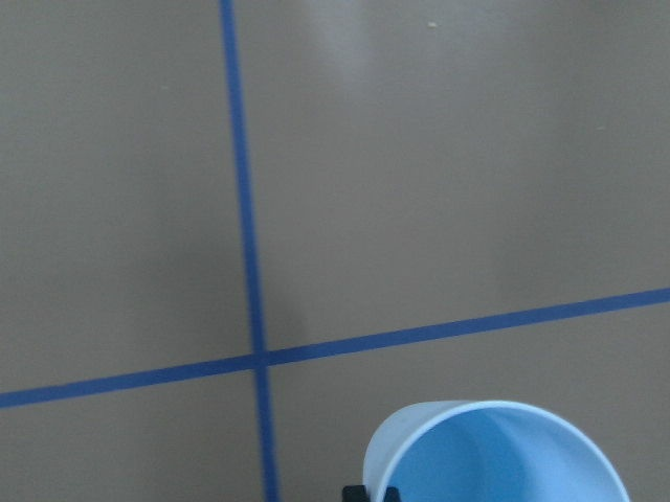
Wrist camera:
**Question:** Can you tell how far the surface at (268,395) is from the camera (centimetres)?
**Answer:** 33.1 cm

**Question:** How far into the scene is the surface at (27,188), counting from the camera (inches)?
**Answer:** 13.5 in

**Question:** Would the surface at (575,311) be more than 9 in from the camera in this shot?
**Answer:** yes

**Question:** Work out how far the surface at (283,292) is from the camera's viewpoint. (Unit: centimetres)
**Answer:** 34.1 cm

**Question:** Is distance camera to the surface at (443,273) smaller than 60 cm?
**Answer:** yes

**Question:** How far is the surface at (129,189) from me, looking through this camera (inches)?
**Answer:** 13.6 in

